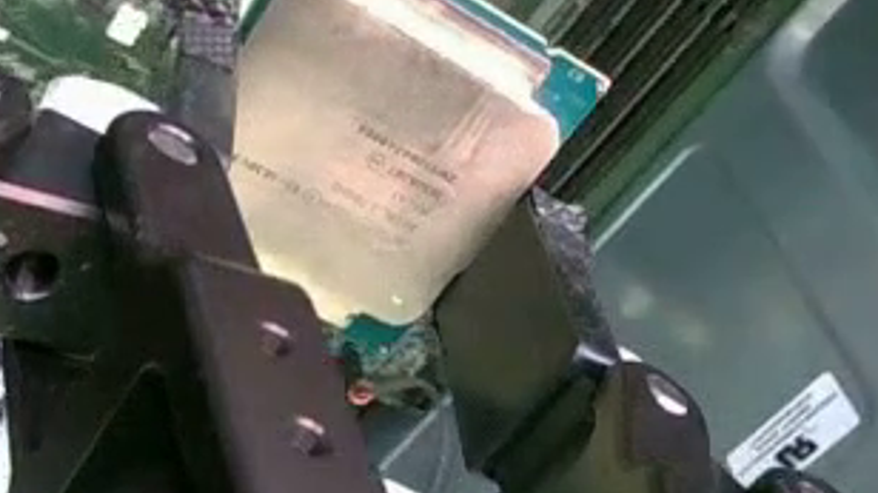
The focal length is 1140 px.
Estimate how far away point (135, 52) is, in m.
0.305
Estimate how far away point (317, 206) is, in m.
0.150
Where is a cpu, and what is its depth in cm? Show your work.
Location: (389, 138)
Edge pixels: (237, 55), (502, 217)
Size in pixels = √((502 - 237)² + (217 - 55)²) = 311 px
Real size ≈ 4.1 cm
Depth = focal length × real size / size in pixels = 1140 × 4.1 / 311 = 15.0 cm
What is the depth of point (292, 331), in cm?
8.9
